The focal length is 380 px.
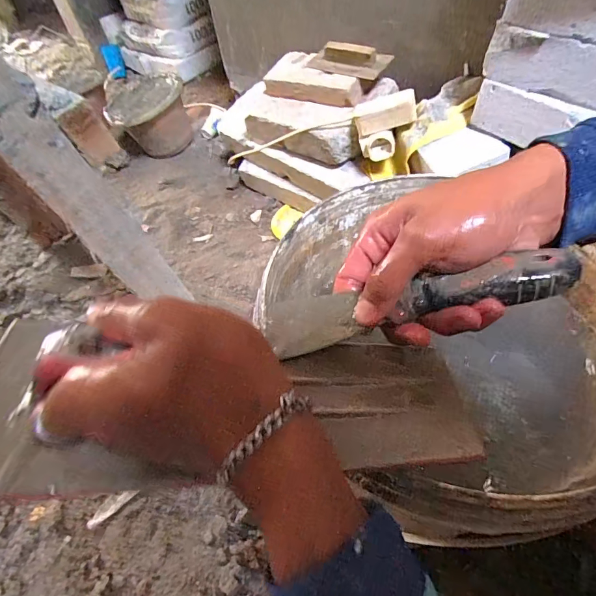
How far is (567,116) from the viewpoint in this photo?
0.533m

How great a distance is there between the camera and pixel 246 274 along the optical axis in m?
0.843

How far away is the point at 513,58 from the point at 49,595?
38.27 inches

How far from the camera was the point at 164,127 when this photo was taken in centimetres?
106.3

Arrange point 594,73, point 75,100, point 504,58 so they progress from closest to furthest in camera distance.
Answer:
1. point 75,100
2. point 594,73
3. point 504,58

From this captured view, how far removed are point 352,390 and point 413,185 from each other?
24.6cm

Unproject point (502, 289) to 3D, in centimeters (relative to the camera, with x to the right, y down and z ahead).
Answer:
(11.9, -0.5, 22.4)

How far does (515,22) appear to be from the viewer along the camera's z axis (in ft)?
1.693

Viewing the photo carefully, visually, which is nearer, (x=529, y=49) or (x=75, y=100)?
(x=75, y=100)

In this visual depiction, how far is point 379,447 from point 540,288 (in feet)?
0.425

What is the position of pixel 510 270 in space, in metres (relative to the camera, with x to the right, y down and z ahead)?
(0.124, -0.016, 0.224)

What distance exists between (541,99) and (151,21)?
4.619 feet

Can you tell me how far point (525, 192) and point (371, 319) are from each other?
0.114m

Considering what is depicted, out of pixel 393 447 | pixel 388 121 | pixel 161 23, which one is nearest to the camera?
pixel 393 447

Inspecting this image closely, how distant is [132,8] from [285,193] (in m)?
1.120

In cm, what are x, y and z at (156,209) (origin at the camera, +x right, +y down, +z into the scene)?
(-37.4, -23.5, 101.5)

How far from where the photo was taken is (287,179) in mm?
929

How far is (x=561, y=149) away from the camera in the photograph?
8.87 inches

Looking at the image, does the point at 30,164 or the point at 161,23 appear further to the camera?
the point at 161,23

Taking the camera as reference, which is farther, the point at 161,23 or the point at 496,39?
the point at 161,23

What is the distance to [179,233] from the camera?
0.976 meters

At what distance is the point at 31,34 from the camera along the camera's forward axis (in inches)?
76.11

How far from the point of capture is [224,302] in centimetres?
81.6
